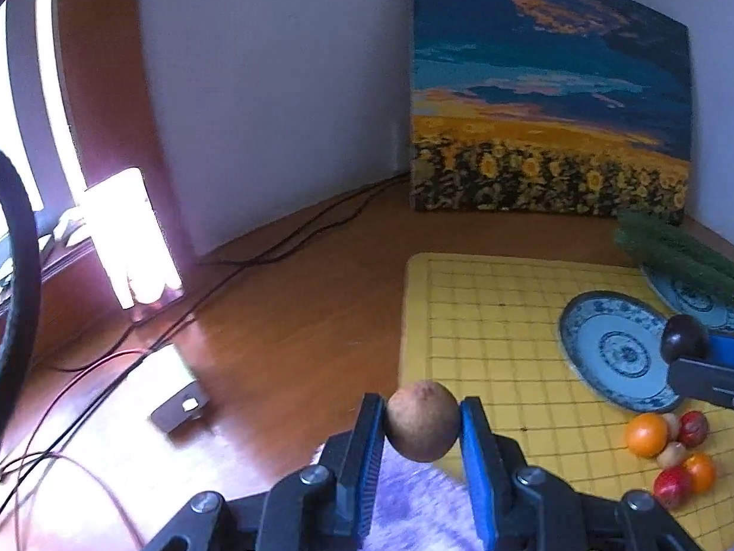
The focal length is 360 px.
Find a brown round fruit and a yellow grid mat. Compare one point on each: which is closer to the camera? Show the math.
Brown round fruit: pixel (422, 421), depth ≈ 10.6 cm
Yellow grid mat: pixel (480, 311), depth ≈ 34.1 cm
Compare the depths: 10.6 < 34.1
Closer: brown round fruit
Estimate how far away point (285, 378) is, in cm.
28.2
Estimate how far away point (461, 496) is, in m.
0.205
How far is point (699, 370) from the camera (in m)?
0.122
